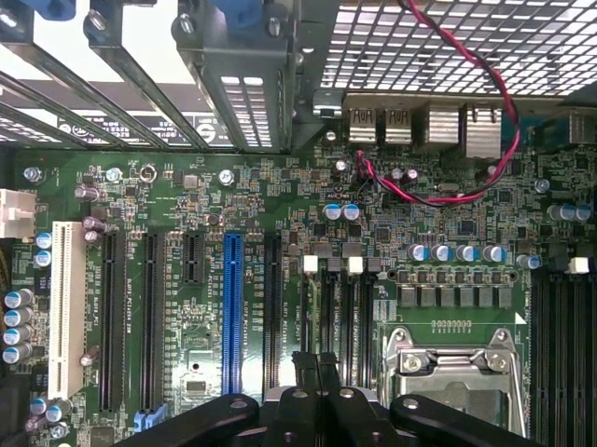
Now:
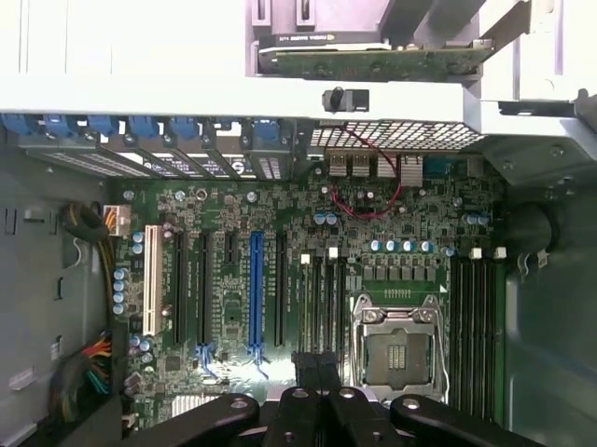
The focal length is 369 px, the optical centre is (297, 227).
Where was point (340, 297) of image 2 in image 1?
[365, 334]
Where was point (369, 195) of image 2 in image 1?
[411, 173]
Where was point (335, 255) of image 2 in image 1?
[358, 269]
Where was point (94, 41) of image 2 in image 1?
out of view
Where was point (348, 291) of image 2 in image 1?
[376, 324]
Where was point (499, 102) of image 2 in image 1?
out of view
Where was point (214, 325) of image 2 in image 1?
[167, 377]
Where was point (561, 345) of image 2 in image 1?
out of view
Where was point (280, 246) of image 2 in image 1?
[271, 254]
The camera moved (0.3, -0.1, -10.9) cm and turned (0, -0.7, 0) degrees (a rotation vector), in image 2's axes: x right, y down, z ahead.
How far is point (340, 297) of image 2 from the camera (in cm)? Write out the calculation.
Match in image 1: (365, 334)
Lens distortion: small
Corrected for the turn = (365, 334) rotated by (0, 0.7, 0) degrees = (370, 334)
Shift in y = 334 - 297 = 37 px
Pixels from centre = 334 - 227 = 107 px
Depth = (focal length × move down - pixels from centre × move ahead) / shift = (369 × (-0.1) - 107 × (-10.9)) / 37 = (-36.9 - (-1166.3)) / 37 = 1129.4 / 37 = 30.5 cm
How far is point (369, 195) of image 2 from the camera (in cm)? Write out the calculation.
Match in image 1: (411, 173)
Lens distortion: small
Corrected for the turn = (411, 173) rotated by (0, 0.7, 0) degrees = (416, 173)
Shift in x = 416 - 369 = 47 px
Pixels from centre = 416 - 297 = 119 px
Depth = (focal length × move right - pixels from centre × move ahead) / shift = (369 × 0.3 - 119 × (-10.9)) / 47 = (110.7 - (-1297.1)) / 47 = 1407.8 / 47 = 30.0 cm
